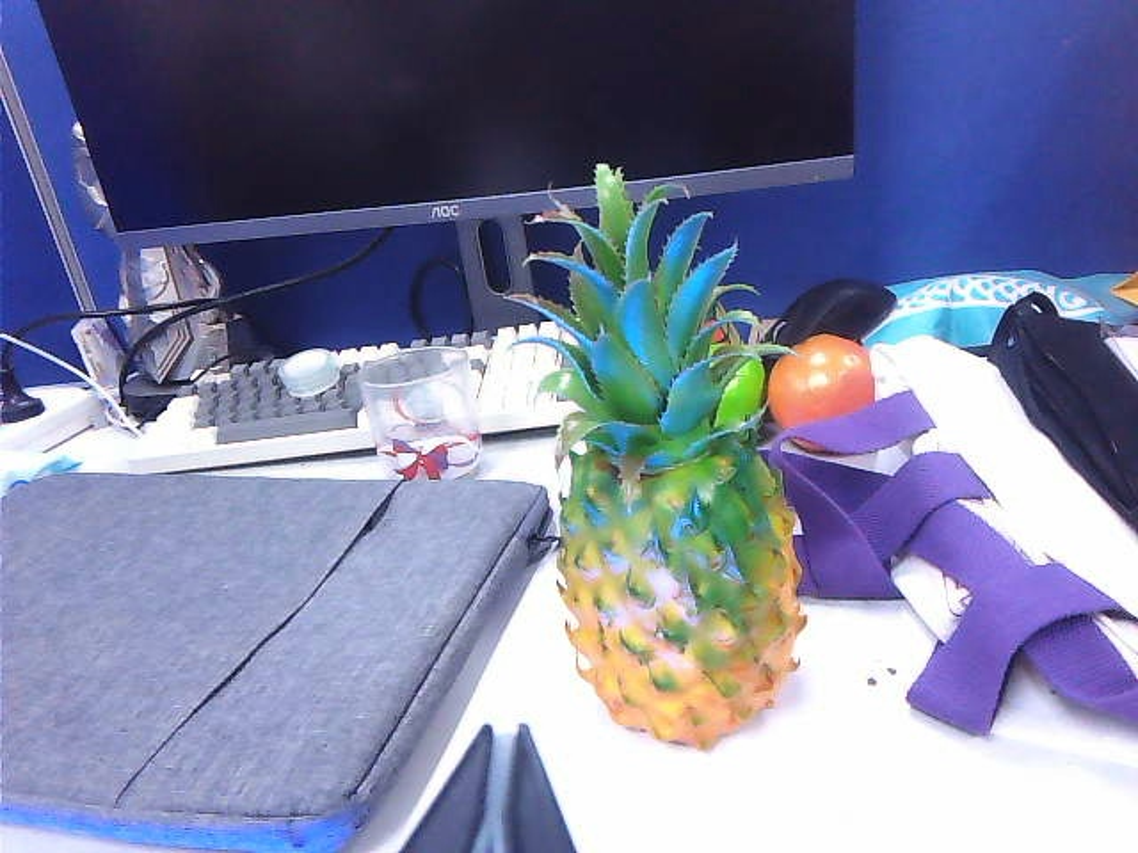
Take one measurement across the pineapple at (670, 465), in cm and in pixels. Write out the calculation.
Actual span ≈ 21.4 cm
Edge pixels: (630, 199), (713, 744)
Span in the image = √((713 − 630)² + (744 − 199)²) = 551 px
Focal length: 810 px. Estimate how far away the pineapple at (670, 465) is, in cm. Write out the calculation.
Distance from the camera = focal length × actual span ÷ span in the image = 810 × 21.4 ÷ 551 = 31.5 cm
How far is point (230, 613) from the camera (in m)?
0.43
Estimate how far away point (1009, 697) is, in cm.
32.2
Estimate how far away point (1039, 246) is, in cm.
68.5
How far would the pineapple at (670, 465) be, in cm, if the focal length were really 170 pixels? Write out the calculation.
Distance from the camera = focal length × actual span ÷ span in the image = 170 × 21.4 ÷ 551 = 6.6 cm
